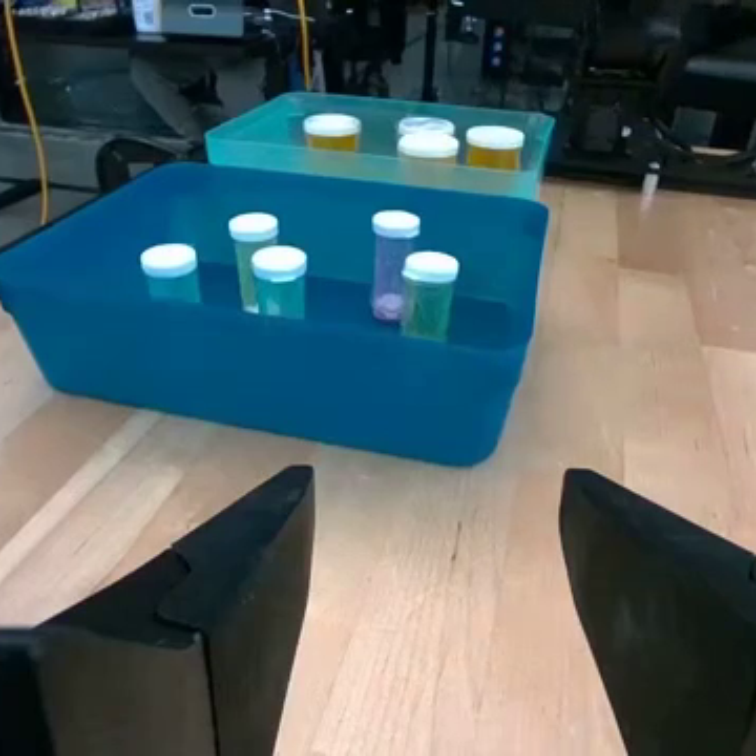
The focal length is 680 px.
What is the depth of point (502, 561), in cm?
27.1
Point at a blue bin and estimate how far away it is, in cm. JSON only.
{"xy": [322, 379], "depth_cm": 30.0}
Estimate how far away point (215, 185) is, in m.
0.459
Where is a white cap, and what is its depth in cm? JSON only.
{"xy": [169, 261], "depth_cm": 33.8}
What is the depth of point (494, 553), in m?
0.275
